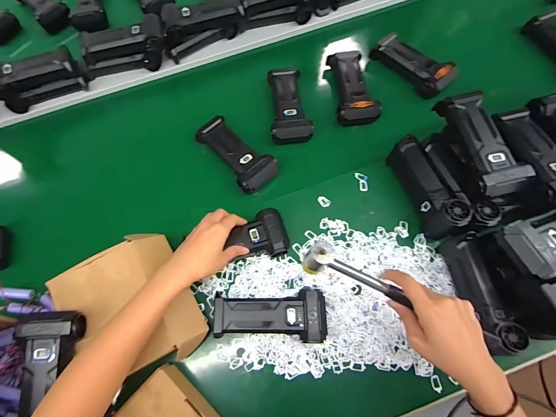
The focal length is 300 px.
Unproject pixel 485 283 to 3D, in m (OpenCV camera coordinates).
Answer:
(0.268, 0.100, 0.412)

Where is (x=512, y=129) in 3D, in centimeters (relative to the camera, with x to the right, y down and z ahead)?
(32.5, -10.7, 46.3)

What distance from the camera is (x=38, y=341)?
1.064ft

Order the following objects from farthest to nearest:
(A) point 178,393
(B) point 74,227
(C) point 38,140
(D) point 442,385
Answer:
1. (B) point 74,227
2. (C) point 38,140
3. (D) point 442,385
4. (A) point 178,393

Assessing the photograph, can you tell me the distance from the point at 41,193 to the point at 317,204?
2.179 ft

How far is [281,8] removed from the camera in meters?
0.652

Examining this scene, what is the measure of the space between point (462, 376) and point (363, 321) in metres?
0.137

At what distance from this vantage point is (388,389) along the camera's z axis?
40.4 centimetres

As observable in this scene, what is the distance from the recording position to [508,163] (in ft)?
1.428

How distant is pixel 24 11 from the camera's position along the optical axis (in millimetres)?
715

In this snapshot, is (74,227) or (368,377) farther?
(74,227)

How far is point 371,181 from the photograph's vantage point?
1.733 feet

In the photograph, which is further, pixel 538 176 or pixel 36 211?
pixel 36 211

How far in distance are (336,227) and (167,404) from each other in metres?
0.345

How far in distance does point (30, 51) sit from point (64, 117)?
0.224 m

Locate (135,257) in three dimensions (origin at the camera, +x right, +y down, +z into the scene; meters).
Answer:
(-0.201, 0.070, 0.397)

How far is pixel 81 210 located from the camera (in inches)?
29.42

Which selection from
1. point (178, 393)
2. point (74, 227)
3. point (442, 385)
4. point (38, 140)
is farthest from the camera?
point (74, 227)

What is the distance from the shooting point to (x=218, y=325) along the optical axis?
15.48 inches

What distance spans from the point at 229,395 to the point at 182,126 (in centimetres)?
67.2

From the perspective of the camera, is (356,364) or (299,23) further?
(299,23)

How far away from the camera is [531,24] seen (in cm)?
68.4

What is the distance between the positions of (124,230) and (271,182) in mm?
527
